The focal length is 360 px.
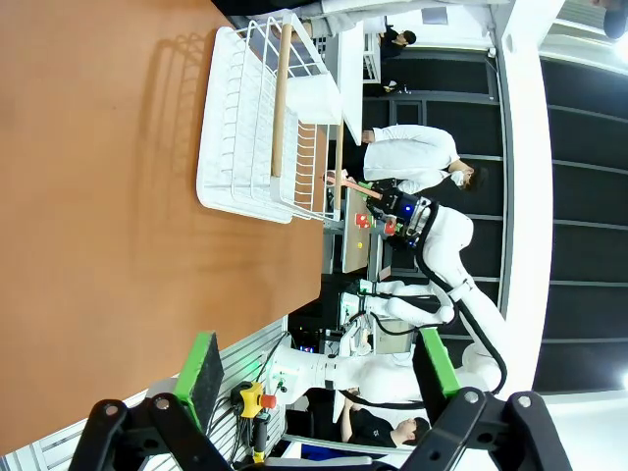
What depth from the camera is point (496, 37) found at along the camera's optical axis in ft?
9.469

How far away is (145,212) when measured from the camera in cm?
40.7

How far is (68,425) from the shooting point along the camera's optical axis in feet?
0.897

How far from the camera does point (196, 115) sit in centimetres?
49.8

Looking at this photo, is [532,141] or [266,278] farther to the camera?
[532,141]

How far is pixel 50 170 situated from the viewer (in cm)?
26.4

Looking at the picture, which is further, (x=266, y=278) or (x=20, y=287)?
(x=266, y=278)

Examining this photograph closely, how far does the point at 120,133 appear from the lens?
1.150 feet

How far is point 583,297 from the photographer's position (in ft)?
8.675

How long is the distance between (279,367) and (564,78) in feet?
12.117

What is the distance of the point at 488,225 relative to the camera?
2.993 m

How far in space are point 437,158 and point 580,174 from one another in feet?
5.801

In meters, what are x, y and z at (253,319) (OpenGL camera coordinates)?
(-0.128, -0.167, -0.739)

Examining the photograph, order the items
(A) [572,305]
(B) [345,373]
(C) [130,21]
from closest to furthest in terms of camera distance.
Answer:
(C) [130,21] → (B) [345,373] → (A) [572,305]

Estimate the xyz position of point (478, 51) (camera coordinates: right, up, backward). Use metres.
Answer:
(1.686, 1.938, -3.015)

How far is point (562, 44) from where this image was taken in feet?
8.575

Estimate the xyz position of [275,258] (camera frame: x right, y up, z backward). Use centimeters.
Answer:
(-9.2, -4.2, -84.6)

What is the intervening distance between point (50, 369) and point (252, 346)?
68.0 centimetres

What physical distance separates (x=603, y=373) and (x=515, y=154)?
2.415m

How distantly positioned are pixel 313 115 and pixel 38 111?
0.784 m

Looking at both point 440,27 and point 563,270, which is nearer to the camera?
point 563,270

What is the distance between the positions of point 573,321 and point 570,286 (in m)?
0.348

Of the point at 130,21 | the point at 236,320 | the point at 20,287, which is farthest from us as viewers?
the point at 236,320
